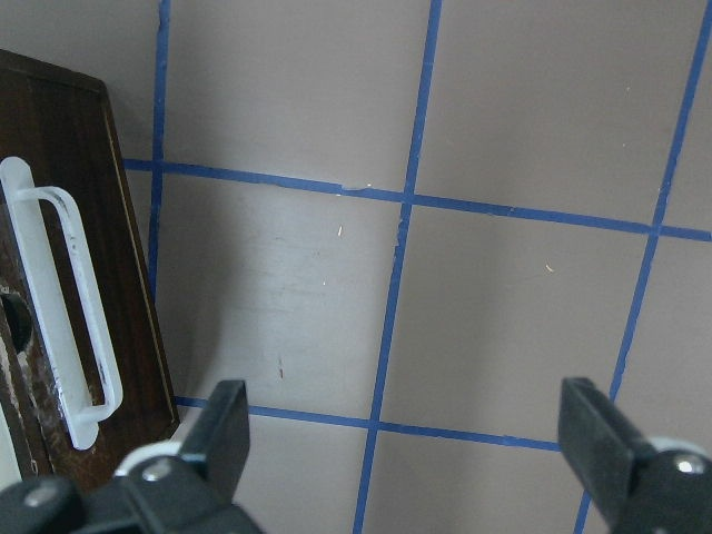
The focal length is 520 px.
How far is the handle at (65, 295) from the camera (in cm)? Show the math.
True size ≈ 16.7 cm
Opposite edges: (37, 186), (98, 422)
Size in pixels = √((98 - 37)² + (422 - 186)²) = 244 px
Distance from the camera = focal length · true size / size in pixels = 520 · 16.7 / 244 = 35.6 cm
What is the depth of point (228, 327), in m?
0.52
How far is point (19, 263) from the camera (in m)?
0.33
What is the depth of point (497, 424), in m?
0.54
